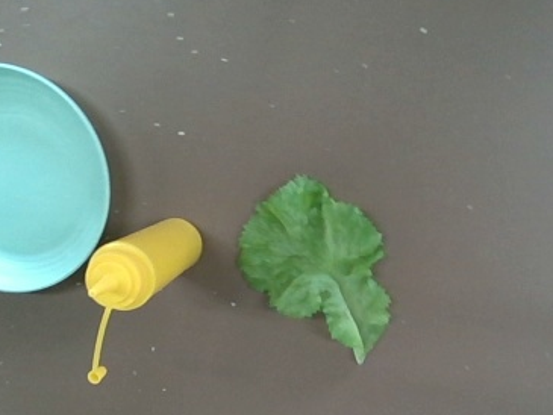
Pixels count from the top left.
Input: With x set to the yellow squeeze bottle seen at (131, 268)'s center column, would img[:, :x] contain the green lettuce leaf's center?
Output: no
Input: If you traced a finger across the picture starting from its left side, would it hit the green lettuce leaf after the yellow squeeze bottle seen at (131, 268)?
Output: yes
